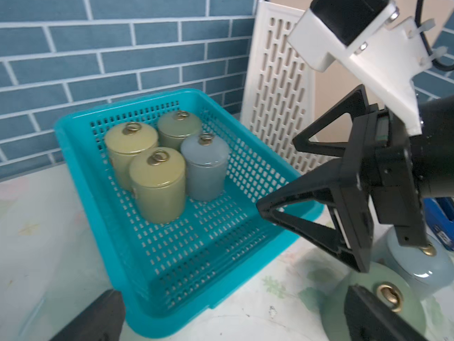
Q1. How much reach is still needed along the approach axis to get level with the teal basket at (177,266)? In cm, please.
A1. 17.0 centimeters along the approach axis.

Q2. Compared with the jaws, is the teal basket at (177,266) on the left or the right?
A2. Confirmed: left.

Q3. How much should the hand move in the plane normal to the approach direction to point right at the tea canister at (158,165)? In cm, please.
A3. Go 10.7 centimeters to the left and 7.2 centimeters down.

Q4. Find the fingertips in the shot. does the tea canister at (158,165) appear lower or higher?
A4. In the shot, the tea canister at (158,165) appears higher than the fingertips.

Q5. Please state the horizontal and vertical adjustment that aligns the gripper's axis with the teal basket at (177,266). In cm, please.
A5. To line the gripper up with the teal basket at (177,266) in its own frame, it should move 8.1 centimeters to the left and 19.2 centimeters down.

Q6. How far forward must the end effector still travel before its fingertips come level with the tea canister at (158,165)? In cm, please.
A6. 22.9 centimeters or so.

